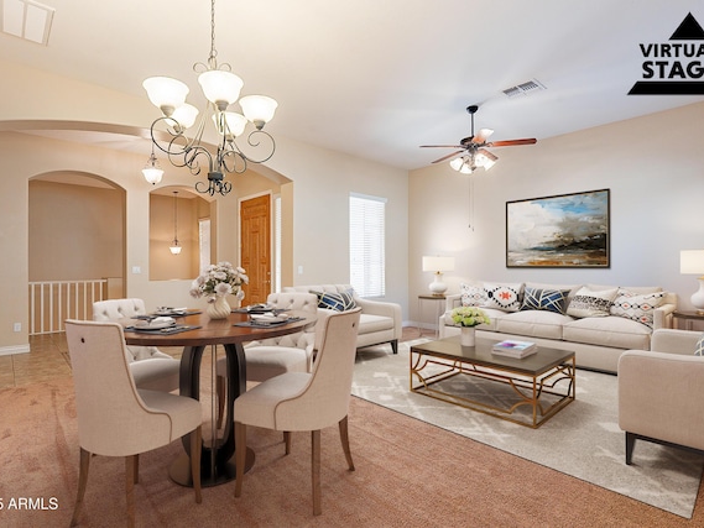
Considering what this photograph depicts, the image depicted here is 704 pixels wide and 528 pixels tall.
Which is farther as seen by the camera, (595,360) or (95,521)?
(595,360)

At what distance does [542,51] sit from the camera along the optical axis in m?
3.09

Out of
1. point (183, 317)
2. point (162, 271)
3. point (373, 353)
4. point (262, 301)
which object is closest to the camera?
point (183, 317)

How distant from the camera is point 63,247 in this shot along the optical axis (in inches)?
311

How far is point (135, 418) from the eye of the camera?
1.67 m

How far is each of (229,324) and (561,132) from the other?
16.5ft

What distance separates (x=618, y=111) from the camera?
4357mm

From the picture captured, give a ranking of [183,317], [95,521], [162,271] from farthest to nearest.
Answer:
[162,271] → [183,317] → [95,521]

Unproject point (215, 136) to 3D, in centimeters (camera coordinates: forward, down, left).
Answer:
(449, -148, 158)

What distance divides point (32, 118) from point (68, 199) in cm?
536

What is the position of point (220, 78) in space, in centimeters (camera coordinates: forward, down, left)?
(223, -107, 76)

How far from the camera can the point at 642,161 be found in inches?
177

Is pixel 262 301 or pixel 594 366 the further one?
pixel 262 301

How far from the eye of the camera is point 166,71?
3.48 meters

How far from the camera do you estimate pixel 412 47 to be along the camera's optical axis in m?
3.09

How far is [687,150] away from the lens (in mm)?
4162

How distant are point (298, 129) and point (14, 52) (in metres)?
2.73

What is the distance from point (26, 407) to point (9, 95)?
2613mm

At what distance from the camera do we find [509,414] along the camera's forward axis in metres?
2.85

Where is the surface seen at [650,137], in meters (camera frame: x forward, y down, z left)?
(4.43, -1.51, -3.57)

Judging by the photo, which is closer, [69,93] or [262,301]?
[69,93]

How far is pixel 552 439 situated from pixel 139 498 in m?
2.45

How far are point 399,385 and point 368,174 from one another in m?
3.90
